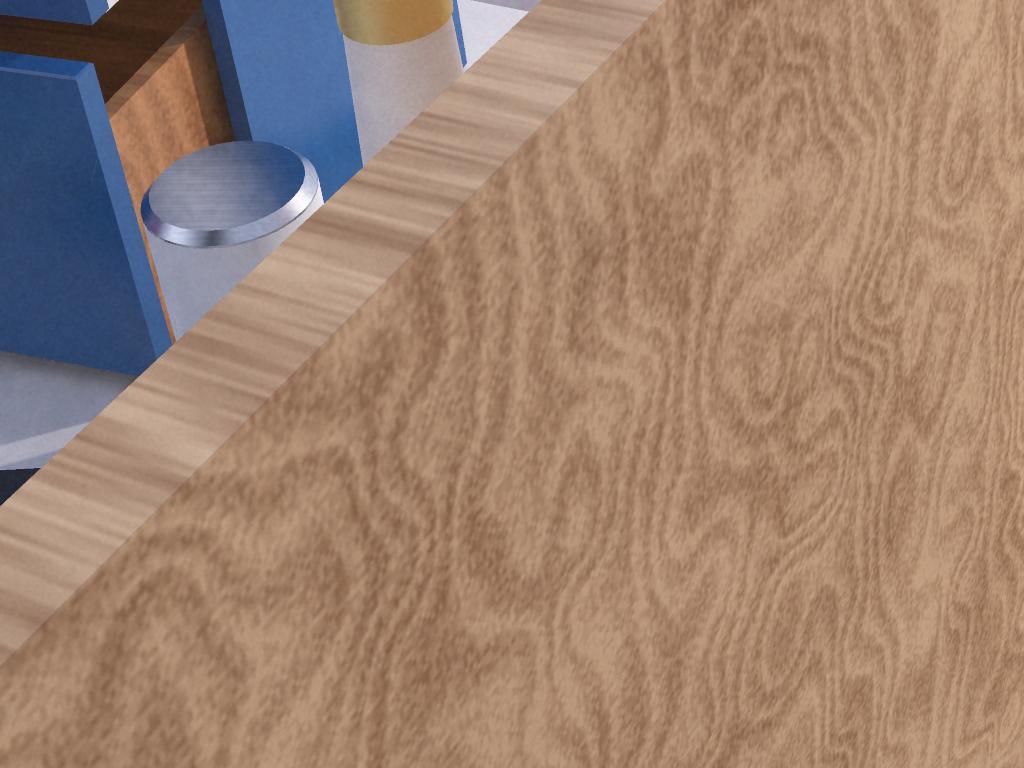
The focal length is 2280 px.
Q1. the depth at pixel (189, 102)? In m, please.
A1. 0.919m.

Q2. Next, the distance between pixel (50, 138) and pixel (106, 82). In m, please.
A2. 0.253m.

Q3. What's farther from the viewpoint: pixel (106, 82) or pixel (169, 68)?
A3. Pixel (106, 82).

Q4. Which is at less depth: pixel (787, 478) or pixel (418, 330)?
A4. Pixel (418, 330).

